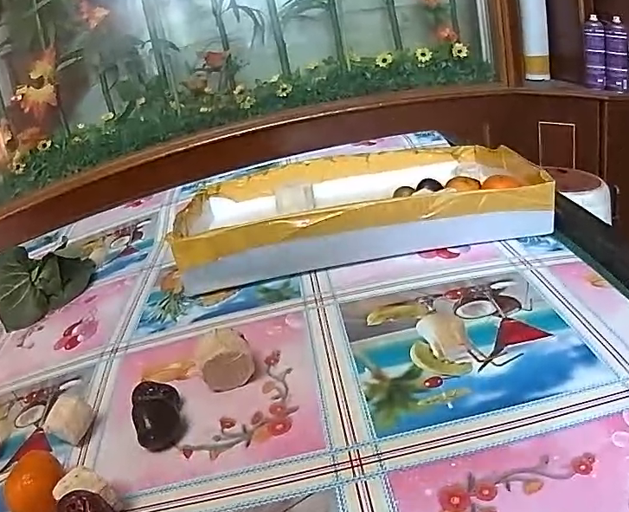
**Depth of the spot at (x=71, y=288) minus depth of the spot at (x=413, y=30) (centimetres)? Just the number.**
-91.8

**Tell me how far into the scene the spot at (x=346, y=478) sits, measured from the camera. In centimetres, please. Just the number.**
20.7

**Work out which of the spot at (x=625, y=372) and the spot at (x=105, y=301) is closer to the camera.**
spot at (x=625, y=372)

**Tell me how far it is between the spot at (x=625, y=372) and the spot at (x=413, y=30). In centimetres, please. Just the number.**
136.8

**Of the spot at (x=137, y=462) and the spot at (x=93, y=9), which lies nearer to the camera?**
spot at (x=137, y=462)

